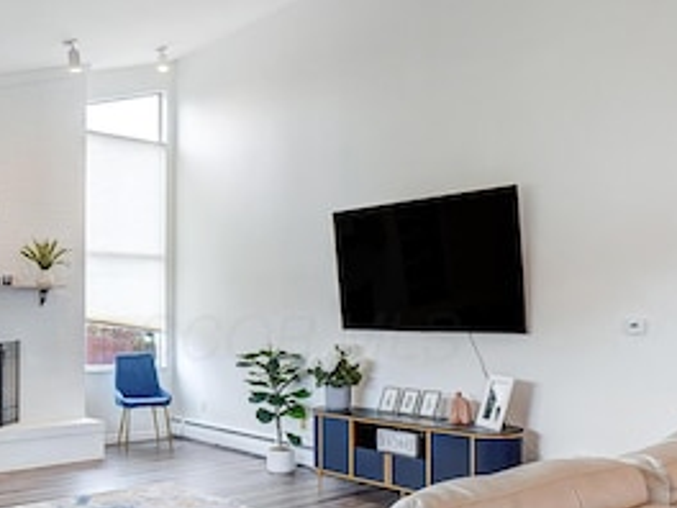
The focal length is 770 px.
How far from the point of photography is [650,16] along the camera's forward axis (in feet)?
15.0

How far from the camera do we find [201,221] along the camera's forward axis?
7811 mm

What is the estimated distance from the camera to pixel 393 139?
19.7 ft

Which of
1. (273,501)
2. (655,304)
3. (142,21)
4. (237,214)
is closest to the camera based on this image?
(655,304)

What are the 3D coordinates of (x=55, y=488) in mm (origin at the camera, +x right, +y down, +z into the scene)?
(-2122, 1753, 5458)

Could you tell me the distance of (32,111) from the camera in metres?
6.85

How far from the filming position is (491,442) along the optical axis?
4.76 metres

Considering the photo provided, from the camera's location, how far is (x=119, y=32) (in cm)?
636

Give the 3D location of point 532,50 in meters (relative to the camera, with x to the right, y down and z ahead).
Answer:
(1.22, -1.28, 5.16)

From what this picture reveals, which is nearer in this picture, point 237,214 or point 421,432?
point 421,432

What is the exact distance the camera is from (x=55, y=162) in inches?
273

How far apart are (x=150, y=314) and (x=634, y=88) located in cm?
529

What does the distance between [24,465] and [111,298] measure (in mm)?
2129

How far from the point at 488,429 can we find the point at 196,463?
9.26ft

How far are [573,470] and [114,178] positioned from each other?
23.2 feet

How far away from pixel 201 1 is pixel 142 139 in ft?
7.64

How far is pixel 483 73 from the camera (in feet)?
17.9

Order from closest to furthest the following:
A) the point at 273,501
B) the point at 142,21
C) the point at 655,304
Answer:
the point at 655,304, the point at 273,501, the point at 142,21

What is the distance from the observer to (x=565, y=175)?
16.1 feet

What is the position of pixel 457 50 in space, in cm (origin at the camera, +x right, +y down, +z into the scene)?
(82, -140, 562)

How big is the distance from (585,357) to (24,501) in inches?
152

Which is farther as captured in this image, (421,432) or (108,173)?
(108,173)

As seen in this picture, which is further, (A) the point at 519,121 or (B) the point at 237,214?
(B) the point at 237,214
